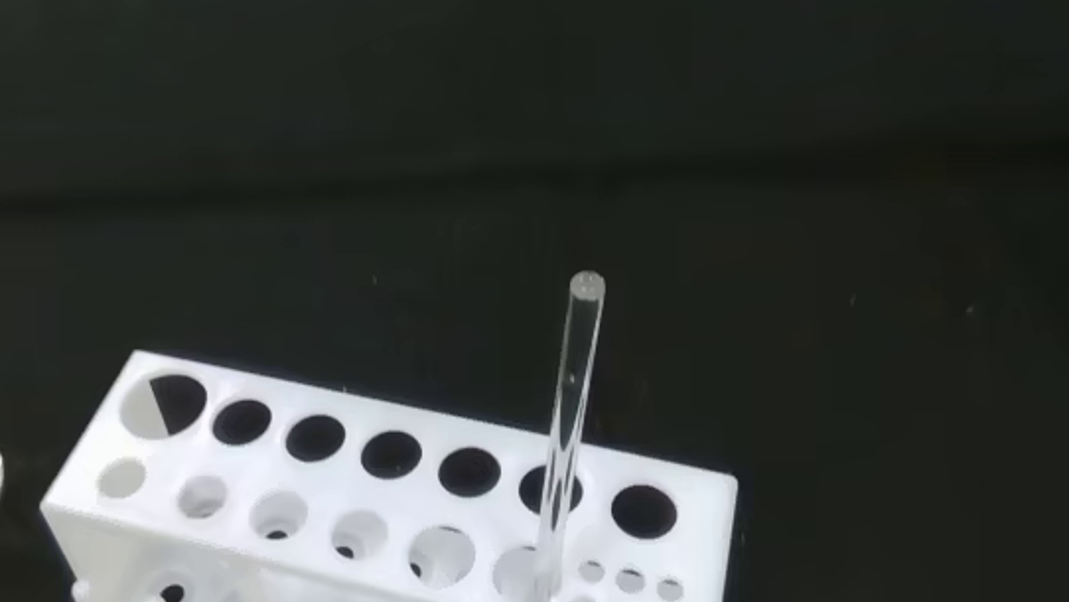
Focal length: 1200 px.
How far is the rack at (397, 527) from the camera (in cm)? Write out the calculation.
True size ≈ 22.8 cm
Edges: (47, 496), (725, 588)
Size in pixels = √((725 - 47)² + (588 - 496)²) = 684 px
Depth = focal length × true size / size in pixels = 1200 × 22.8 / 684 = 40.0 cm
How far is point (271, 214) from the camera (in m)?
0.639
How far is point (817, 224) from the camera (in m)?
0.613
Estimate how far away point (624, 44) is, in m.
0.731
